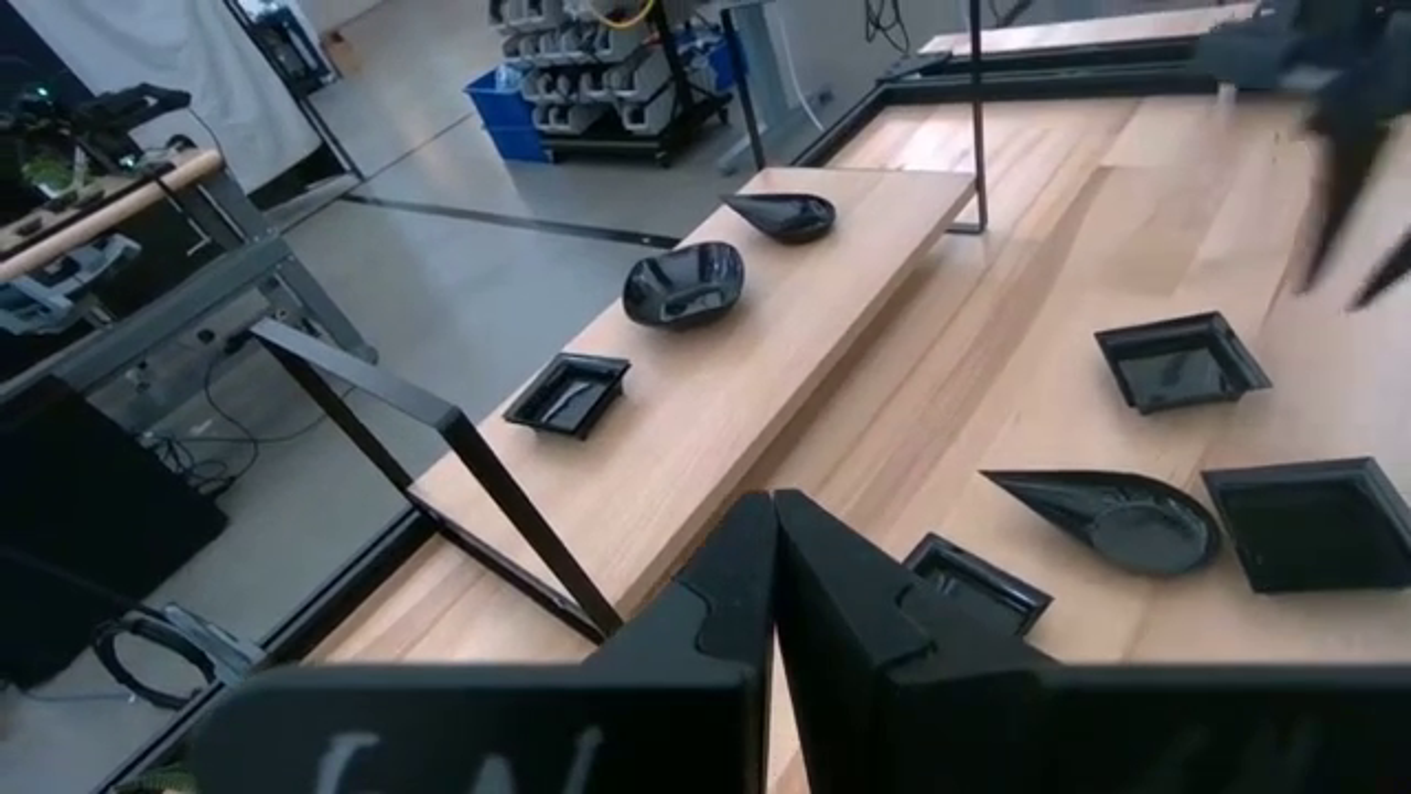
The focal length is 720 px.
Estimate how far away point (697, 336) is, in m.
0.474
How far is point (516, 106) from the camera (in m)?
3.484
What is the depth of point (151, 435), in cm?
245.5
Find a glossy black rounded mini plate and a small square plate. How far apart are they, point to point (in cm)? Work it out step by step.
Glossy black rounded mini plate: at (684, 287), depth ~ 48.3 cm
Small square plate: at (561, 404), depth ~ 44.6 cm
Offset in the image plane ~ 10.9 cm
Depth offset = 48.3 - 44.6 = 3.7 cm
Total distance = sqrt(offset in the image plane**2 + depth offset**2) = sqrt(10.9**2 + 3.7**2) = 11.5 cm
